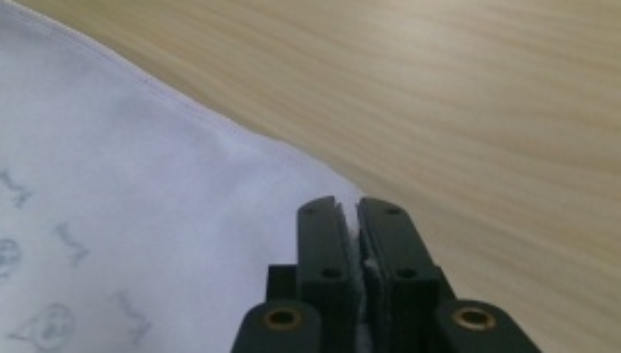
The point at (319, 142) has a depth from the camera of 22.3 cm.
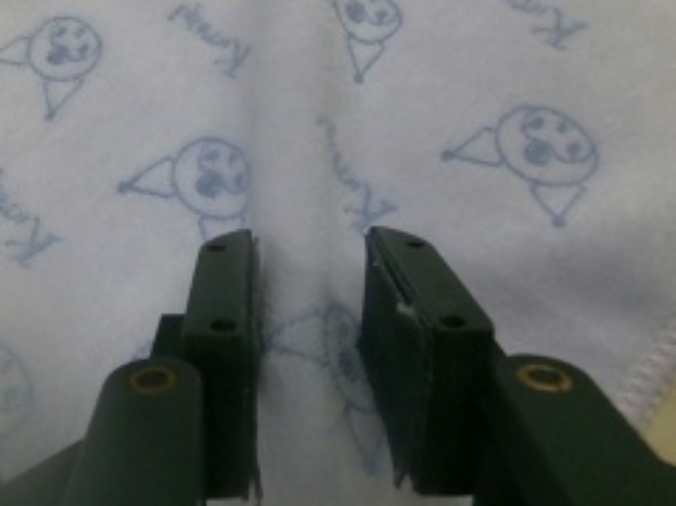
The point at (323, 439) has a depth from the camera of 9.9 cm.
